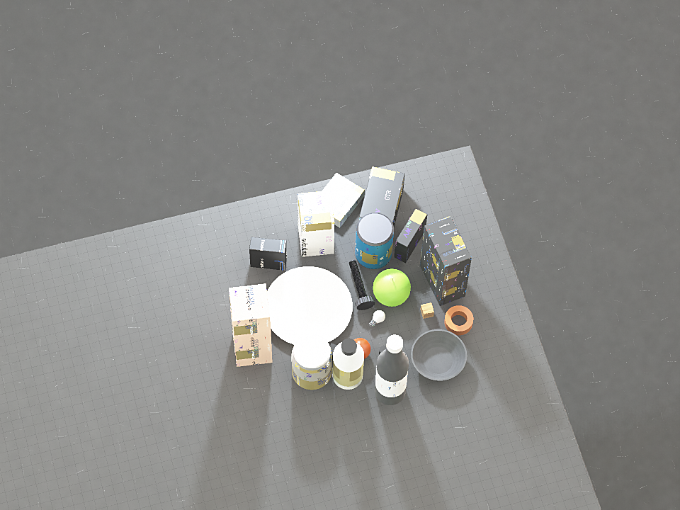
How distant is the bottle at x=392, y=372 from the box at x=316, y=223?
[A] 0.61 meters [B] 0.35 meters
=> [B] 0.35 meters
Depth of the bottle at x=392, y=372 from the viewer?
[A] 2.48 meters [B] 3.52 meters
=> [B] 3.52 meters
What's the z-distance of the box at x=316, y=223 from the camera?
[A] 3.67 meters [B] 2.18 meters
=> [A] 3.67 meters
Need the farther of the surface at x=321, y=288 and the surface at x=639, y=161 from the camera.
[A] the surface at x=639, y=161 [B] the surface at x=321, y=288
=> [A] the surface at x=639, y=161
Is the distance from the camera to the surface at x=255, y=341 greater than the distance to the surface at x=388, y=36?
[A] No [B] Yes
=> [A] No
